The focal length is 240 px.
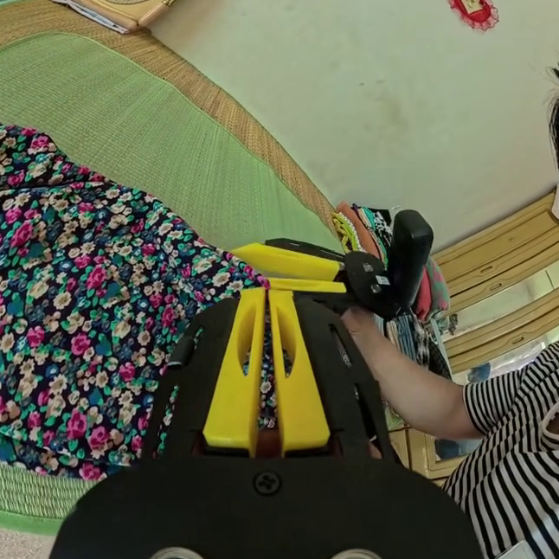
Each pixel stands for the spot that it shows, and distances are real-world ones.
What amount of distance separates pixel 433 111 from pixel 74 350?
1.458 m

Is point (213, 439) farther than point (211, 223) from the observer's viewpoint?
No

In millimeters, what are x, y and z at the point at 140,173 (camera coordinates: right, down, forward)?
(-247, -197, 375)

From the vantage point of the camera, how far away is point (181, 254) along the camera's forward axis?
30.9 centimetres

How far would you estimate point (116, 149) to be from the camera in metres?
0.350

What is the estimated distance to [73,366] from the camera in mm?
174

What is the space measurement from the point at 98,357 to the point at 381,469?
26.4 cm

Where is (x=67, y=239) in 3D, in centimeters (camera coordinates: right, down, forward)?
(-23.9, -5.2, 21.0)

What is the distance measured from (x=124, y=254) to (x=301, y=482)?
0.309 m

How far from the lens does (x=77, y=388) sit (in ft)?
0.543

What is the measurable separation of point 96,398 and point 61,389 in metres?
0.037

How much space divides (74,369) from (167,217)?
22.5 cm

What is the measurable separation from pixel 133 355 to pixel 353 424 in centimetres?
25.1

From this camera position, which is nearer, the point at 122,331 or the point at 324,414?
the point at 324,414

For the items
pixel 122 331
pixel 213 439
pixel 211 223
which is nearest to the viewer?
pixel 213 439

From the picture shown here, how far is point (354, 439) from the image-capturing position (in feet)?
0.190

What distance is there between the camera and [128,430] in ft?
0.604

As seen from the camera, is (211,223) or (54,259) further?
(211,223)

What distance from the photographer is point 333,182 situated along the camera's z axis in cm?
132.2

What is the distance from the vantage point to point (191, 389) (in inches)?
2.74

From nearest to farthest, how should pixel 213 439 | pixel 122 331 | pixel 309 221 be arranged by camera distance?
pixel 213 439, pixel 122 331, pixel 309 221

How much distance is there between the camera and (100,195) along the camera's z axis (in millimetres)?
251

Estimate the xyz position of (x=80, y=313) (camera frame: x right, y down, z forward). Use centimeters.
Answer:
(-20.7, 3.1, 20.0)
